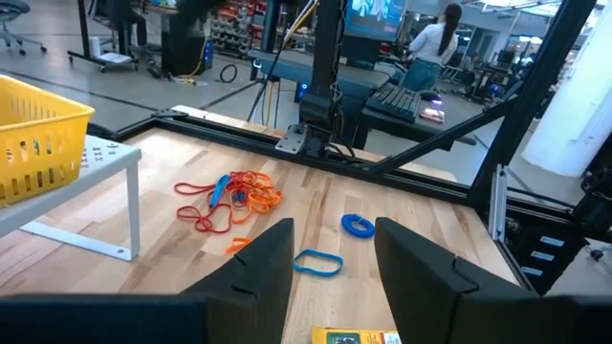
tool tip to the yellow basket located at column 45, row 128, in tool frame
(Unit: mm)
181mm to the left, 16mm up and 99mm forward
